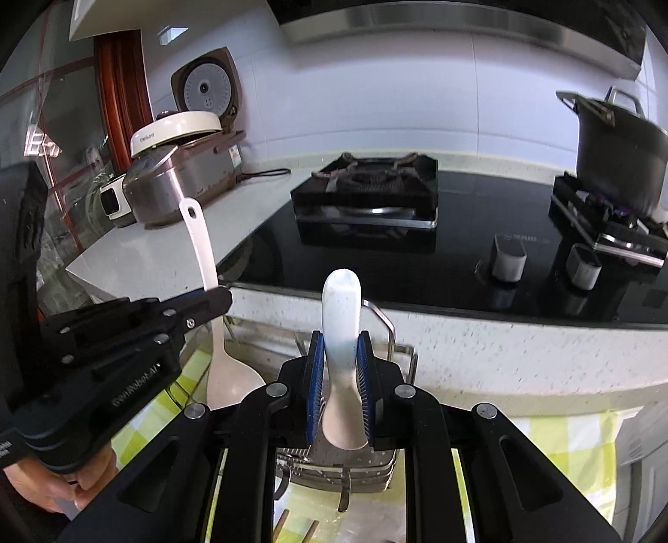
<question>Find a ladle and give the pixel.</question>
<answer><205, 245></answer>
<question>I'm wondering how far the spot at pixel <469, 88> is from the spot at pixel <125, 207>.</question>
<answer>Around 101.0 centimetres.</answer>
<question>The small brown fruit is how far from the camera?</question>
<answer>This image doesn't seem to have a small brown fruit in it.</answer>
